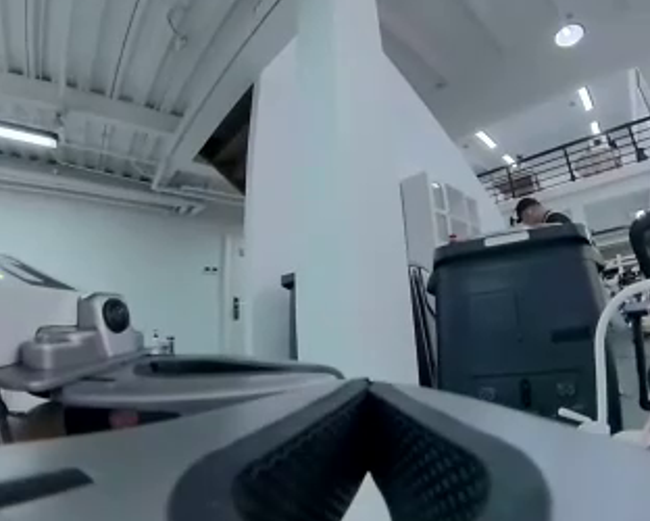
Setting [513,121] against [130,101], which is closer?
[130,101]

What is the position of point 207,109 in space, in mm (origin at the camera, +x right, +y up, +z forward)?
(-901, 1096, 2171)

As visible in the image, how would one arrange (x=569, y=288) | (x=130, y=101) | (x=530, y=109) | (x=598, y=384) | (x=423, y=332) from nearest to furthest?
(x=598, y=384) → (x=569, y=288) → (x=423, y=332) → (x=130, y=101) → (x=530, y=109)

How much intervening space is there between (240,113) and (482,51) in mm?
4279

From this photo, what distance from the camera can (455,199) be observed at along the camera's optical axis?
255.4 centimetres

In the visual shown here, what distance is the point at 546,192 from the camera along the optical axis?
180.37 inches

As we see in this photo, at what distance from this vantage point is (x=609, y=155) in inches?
151.98

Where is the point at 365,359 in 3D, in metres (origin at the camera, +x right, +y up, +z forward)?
(0.089, -0.229, 0.711)

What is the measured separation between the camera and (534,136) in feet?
15.984

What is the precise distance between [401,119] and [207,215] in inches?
110.56

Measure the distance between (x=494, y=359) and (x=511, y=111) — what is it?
5.728 metres

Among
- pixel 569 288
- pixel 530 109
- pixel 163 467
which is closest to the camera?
pixel 163 467

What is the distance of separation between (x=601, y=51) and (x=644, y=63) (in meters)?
0.897

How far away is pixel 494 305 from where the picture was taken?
847mm

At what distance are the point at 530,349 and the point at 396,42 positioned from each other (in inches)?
199.72

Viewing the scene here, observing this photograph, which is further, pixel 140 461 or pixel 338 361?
pixel 338 361

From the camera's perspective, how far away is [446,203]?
8.005ft

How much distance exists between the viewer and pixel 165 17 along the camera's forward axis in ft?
5.071

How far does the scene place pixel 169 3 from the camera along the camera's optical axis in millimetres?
1433

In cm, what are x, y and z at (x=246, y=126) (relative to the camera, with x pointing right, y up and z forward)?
(-67.0, 109.6, 248.6)

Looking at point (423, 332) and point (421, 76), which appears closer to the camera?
point (423, 332)

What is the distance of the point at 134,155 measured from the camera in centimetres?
313.5

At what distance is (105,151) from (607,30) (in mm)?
7168
